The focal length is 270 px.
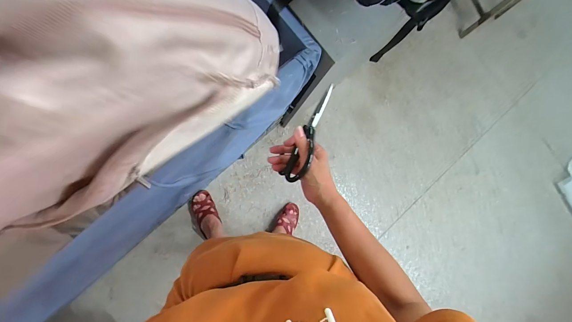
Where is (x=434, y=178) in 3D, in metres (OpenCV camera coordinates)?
(0.770, 0.091, 1.398)

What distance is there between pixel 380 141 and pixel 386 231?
45.7cm

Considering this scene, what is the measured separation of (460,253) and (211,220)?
48.99 inches

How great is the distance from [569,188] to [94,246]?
229.1 cm

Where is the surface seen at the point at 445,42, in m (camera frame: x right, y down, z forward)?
(0.860, -0.643, 1.460)

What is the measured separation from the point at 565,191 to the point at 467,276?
0.874 metres

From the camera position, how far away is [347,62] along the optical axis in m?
1.291

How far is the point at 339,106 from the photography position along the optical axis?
1.345 meters

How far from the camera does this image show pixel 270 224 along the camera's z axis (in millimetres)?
1277

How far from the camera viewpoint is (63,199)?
249 mm

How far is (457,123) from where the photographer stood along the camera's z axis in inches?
55.28

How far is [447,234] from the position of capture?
1.390 meters

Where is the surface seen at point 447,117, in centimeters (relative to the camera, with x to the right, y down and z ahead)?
(84.3, -22.8, 140.7)

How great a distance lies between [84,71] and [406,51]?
1.594 metres

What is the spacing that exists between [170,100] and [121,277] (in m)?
1.266

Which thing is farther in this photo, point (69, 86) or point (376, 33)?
point (376, 33)

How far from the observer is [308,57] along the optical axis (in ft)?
1.964

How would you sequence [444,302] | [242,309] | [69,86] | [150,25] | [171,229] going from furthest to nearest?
[444,302]
[171,229]
[242,309]
[150,25]
[69,86]

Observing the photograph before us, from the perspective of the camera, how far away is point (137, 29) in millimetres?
128

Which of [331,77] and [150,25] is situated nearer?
[150,25]

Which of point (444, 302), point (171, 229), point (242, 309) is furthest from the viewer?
point (444, 302)

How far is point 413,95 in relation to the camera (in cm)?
140.5
